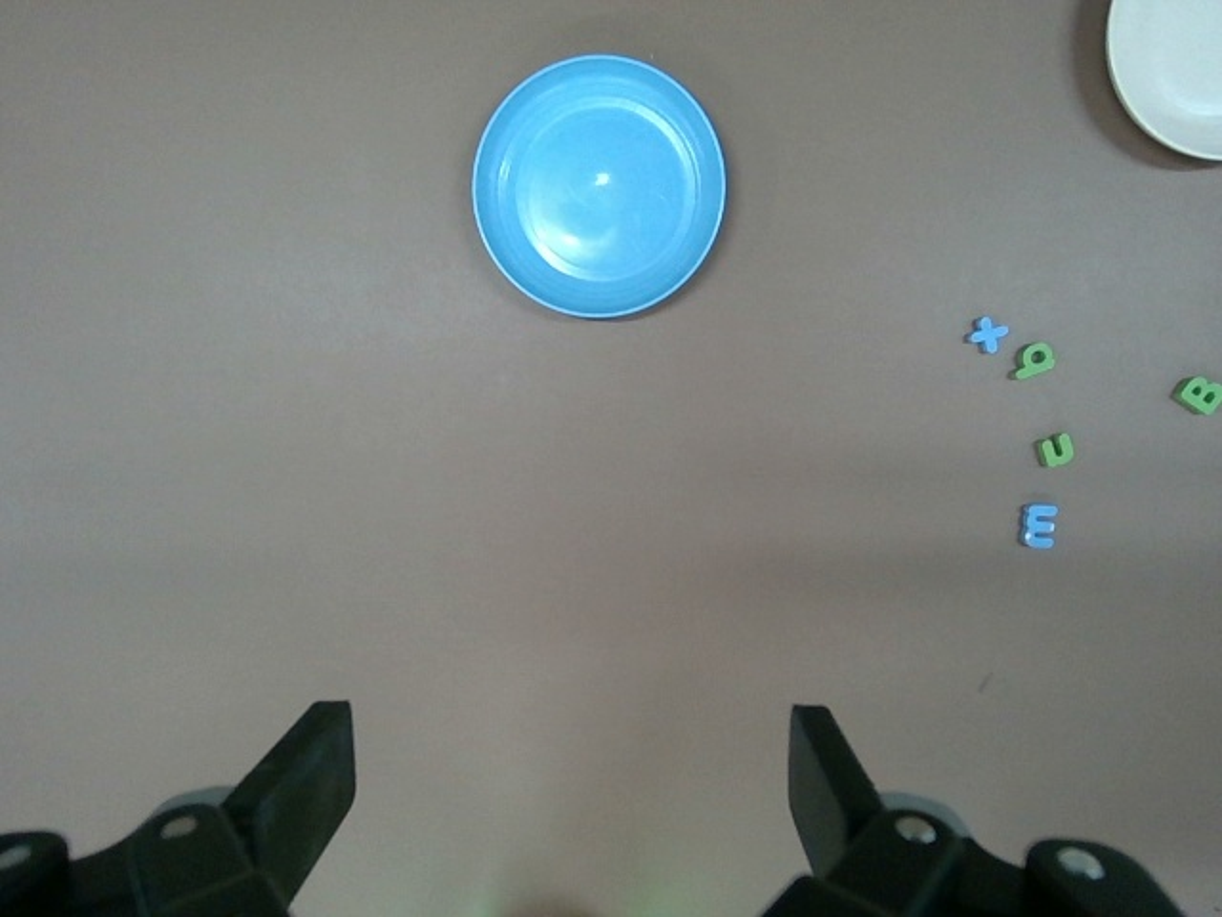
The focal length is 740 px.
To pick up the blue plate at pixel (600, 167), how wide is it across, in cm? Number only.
20.0

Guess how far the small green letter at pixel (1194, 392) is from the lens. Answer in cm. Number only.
60.8

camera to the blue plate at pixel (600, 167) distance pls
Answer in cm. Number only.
59.5

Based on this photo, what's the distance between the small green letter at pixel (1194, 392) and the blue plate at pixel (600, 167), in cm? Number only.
52.4

